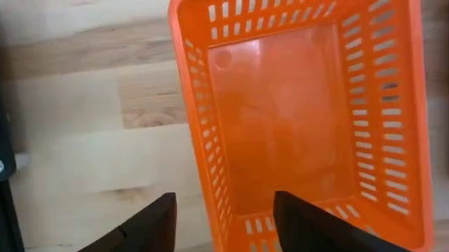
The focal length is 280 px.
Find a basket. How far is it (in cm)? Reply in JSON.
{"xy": [302, 69], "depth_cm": 19.1}
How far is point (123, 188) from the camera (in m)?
0.21
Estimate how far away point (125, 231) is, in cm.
7.2
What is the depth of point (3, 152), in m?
0.19
